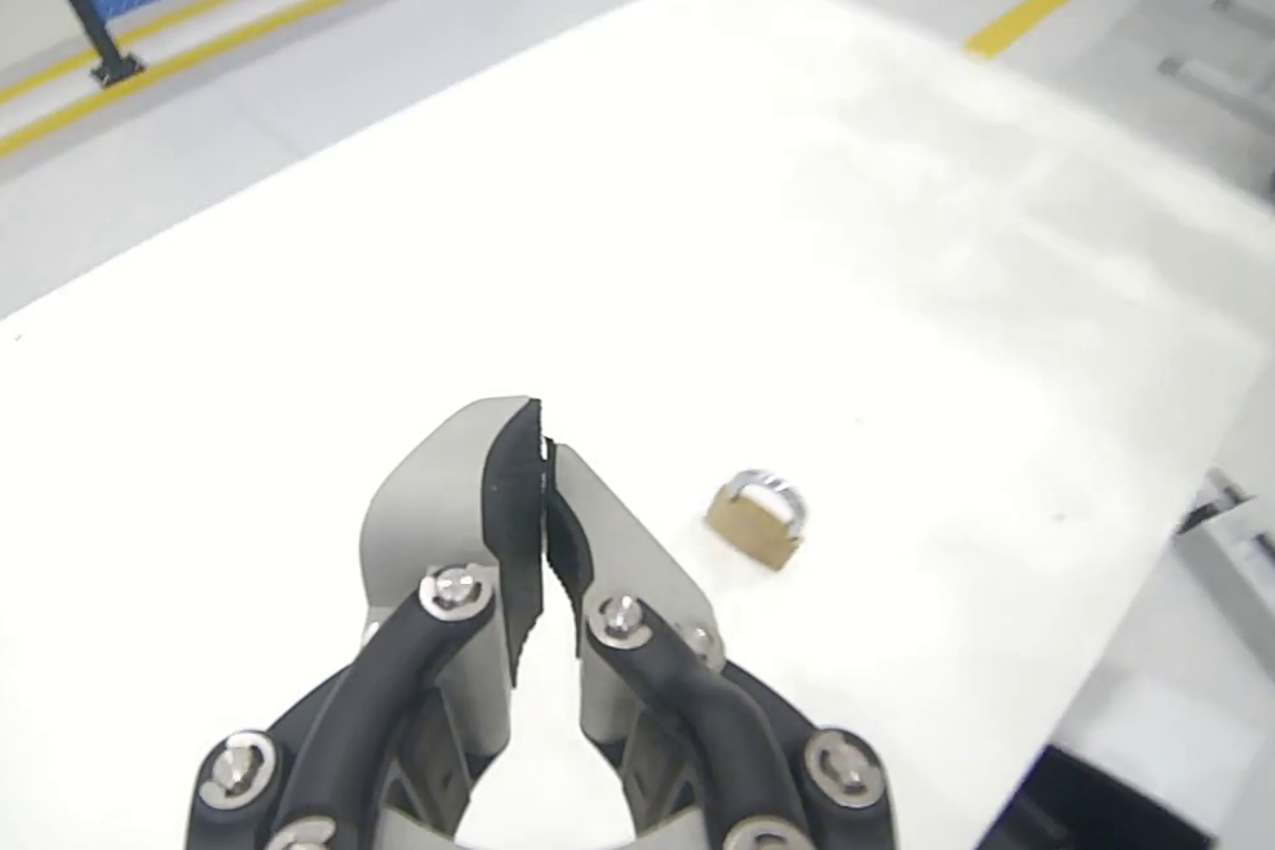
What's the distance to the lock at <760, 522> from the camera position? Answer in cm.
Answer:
Roughly 28.6 centimeters from the viewpoint.
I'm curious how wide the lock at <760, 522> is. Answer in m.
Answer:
roughly 0.043 meters
